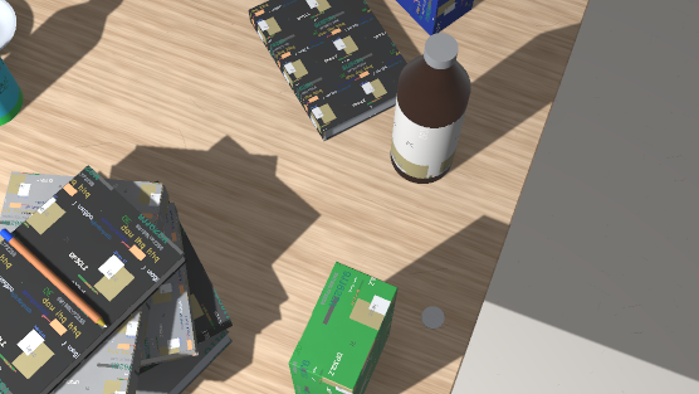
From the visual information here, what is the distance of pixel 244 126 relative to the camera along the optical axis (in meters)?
1.04

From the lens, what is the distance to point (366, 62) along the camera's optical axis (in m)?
1.04

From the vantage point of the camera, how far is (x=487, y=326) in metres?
1.78

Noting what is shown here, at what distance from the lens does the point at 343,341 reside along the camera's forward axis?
2.560 ft

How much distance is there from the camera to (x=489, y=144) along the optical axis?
3.388 feet

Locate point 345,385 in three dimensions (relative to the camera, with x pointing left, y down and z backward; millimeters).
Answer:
(4, 156, -766)

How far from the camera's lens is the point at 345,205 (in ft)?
3.29

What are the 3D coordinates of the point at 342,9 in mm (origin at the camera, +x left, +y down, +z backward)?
(8, -217, -1073)

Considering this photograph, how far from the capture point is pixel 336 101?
1025 mm

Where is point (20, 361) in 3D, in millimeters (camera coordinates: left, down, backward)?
(281, 141, -796)

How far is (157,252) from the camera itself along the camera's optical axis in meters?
0.84

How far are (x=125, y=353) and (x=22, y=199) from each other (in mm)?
183

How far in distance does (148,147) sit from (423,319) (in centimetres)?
35.6

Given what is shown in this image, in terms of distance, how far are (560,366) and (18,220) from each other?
3.833 feet

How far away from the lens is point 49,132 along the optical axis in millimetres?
1034
